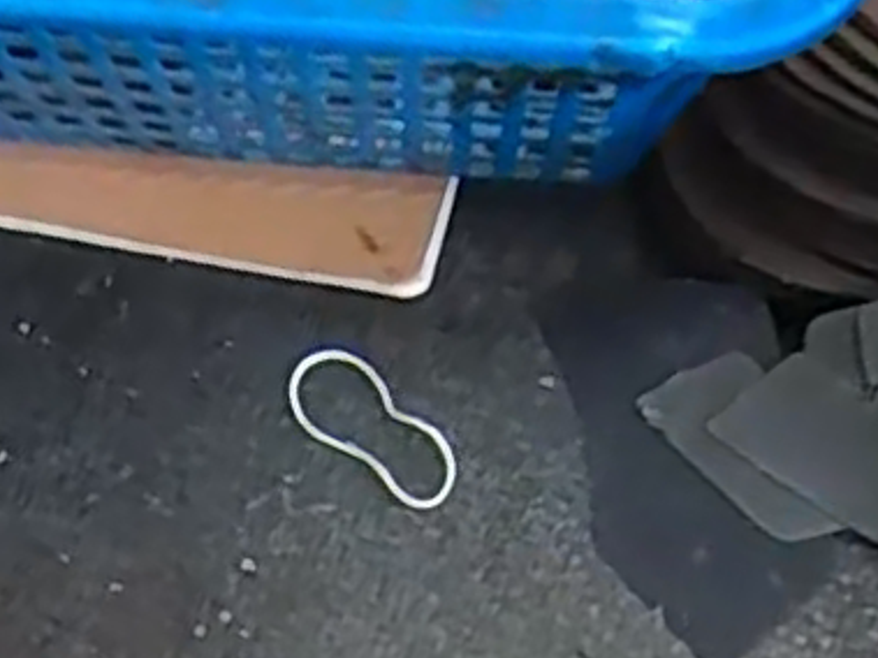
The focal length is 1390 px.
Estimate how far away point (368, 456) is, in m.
0.401
